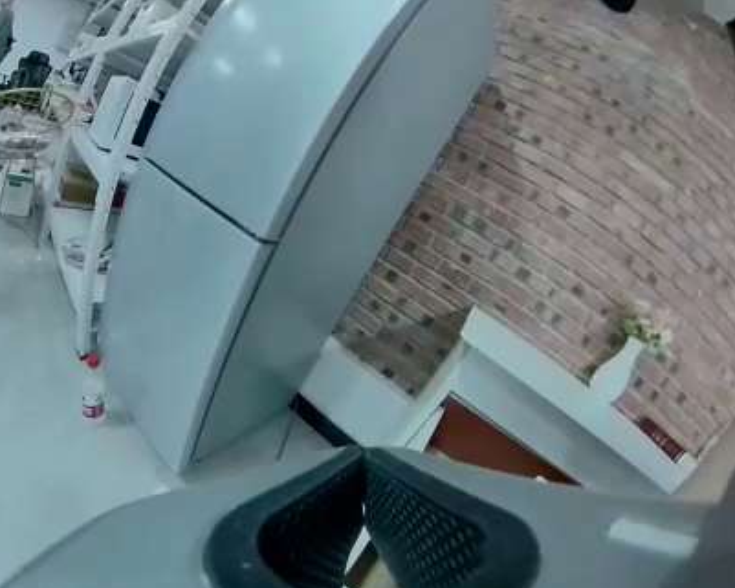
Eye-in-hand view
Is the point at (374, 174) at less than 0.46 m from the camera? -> Nope
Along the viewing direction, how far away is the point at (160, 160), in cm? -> 49.4 cm
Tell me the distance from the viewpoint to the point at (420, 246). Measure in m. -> 0.930 m
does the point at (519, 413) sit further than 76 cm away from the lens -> Nope
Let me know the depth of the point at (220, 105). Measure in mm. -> 423 mm
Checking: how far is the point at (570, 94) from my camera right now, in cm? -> 72.3 cm
